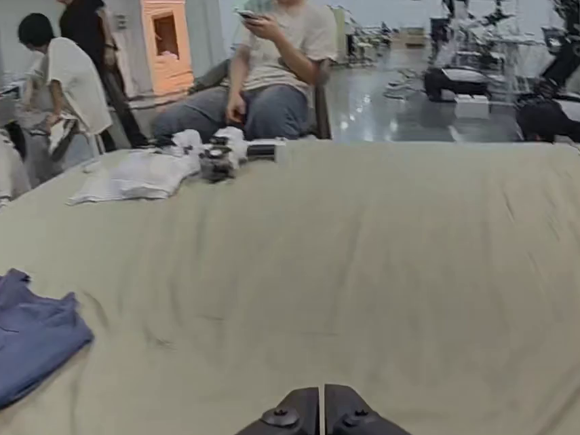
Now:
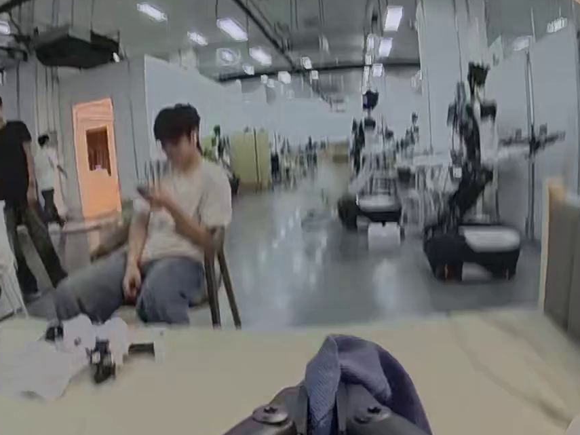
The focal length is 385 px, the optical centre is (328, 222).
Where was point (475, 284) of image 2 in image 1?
hidden
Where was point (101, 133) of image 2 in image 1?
[167, 19]
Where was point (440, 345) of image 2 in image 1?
[572, 162]
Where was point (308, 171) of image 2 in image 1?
[382, 54]
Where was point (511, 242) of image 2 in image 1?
out of view
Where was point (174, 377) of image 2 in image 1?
[297, 176]
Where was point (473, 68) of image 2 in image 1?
out of view
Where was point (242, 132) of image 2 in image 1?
hidden
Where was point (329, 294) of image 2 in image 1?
hidden
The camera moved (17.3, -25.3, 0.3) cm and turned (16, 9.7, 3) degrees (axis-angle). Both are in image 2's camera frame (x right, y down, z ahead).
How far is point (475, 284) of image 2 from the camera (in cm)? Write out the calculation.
Match in image 1: hidden, so can't triangulate
Estimated depth ≈ 258.2 cm
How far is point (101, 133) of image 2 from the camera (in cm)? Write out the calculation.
Match in image 1: (167, 19)
Lens distortion: too large to triangulate
Estimated depth ≈ 674.8 cm
